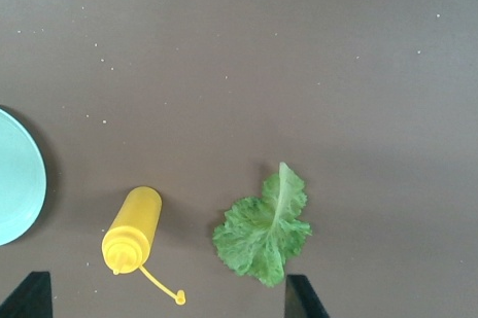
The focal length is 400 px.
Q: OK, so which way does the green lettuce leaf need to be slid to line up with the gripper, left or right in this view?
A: left
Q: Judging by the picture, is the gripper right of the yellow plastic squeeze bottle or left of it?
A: right
